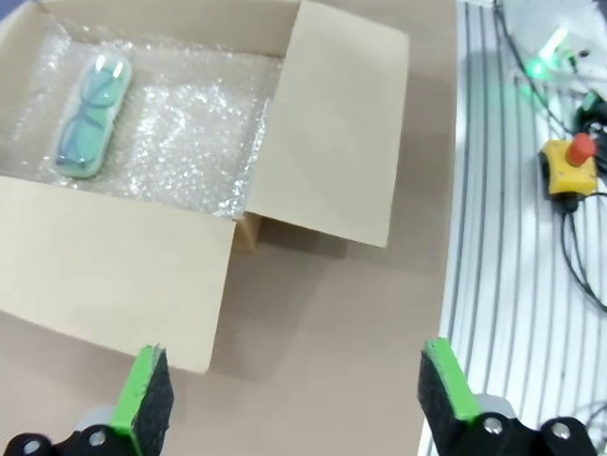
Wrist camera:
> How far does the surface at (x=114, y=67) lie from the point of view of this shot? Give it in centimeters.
50.0 cm.
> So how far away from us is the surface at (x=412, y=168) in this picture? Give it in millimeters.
It's roughly 484 mm from the lens.
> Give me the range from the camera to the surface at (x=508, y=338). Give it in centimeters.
That's 55.9 cm.
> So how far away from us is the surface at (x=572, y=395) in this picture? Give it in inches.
20.7 in, roughly.
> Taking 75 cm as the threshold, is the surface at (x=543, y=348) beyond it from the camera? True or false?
false
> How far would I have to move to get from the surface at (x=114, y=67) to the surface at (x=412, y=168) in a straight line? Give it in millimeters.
It comes to 378 mm.
